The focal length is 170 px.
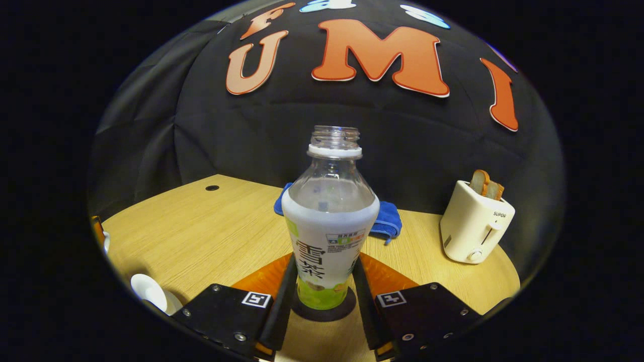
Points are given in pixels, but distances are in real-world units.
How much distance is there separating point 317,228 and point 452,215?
0.348 meters

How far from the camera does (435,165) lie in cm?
31.8

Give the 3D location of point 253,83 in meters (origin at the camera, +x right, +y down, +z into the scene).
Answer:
(-0.217, -0.361, 0.372)

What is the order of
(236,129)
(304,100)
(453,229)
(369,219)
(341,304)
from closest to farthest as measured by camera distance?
(369,219)
(341,304)
(453,229)
(304,100)
(236,129)

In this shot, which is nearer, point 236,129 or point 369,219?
point 369,219

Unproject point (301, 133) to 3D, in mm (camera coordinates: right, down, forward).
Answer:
(-56, -154, 402)

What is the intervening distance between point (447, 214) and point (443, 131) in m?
0.220

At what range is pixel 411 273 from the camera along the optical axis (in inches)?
7.65

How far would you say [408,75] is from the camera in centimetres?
24.0

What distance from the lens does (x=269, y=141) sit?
451 mm

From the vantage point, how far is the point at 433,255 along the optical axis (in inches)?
8.98

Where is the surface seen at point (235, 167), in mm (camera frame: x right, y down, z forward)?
(-326, -75, 535)

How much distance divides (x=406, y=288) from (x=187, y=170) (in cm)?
78.3

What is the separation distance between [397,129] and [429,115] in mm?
90

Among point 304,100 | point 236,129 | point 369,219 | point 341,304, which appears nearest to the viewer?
point 369,219

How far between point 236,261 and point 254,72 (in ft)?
1.872

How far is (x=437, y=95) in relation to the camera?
236mm

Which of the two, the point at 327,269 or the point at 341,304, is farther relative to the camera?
the point at 341,304

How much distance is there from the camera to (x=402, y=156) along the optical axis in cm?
34.1

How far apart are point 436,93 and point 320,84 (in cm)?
27.9

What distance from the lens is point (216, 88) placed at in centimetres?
39.8

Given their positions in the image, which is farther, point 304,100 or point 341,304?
point 304,100

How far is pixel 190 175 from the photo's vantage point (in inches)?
20.60
